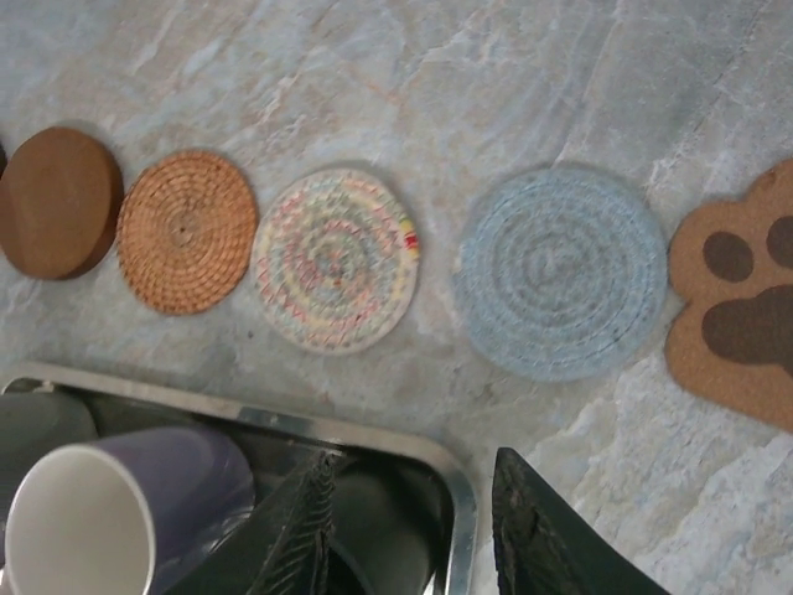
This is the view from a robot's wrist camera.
The blue-grey coaster at (560, 275) — how wide is it in reality?
102 millimeters.
So how far away from us is the purple mug at (117, 515) in this picture?
269 millimeters.
Could you work out the distance between the purple mug at (117, 515) and the blue-grey coaster at (560, 275)?
275 millimeters.
